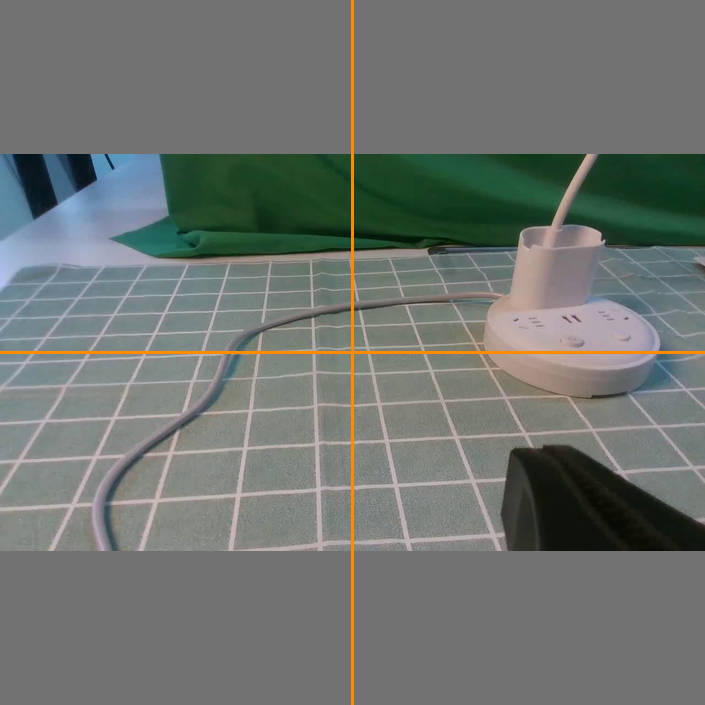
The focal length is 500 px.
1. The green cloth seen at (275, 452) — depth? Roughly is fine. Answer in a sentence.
Looking through the camera, the green cloth seen at (275, 452) is about 332 mm away.
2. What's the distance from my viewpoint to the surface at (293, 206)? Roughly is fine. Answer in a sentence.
Along the camera's viewing axis, the surface at (293, 206) is 625 mm out.
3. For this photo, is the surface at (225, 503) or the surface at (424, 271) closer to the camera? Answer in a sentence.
The surface at (225, 503) and the surface at (424, 271) differ in depth, and the closer of them is the surface at (225, 503).
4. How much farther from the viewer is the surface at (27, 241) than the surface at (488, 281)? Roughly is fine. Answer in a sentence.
With the surface at (488, 281) set to zero depth, the surface at (27, 241) sits at 113 mm.
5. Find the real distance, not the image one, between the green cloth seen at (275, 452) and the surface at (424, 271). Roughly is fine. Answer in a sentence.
A straight line from the green cloth seen at (275, 452) to the surface at (424, 271) would be 319 mm long.
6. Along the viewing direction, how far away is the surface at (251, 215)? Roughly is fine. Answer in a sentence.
The surface at (251, 215) appears at a camera distance of 622 mm.
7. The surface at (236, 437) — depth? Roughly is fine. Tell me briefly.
The surface at (236, 437) is at a depth of 343 mm.
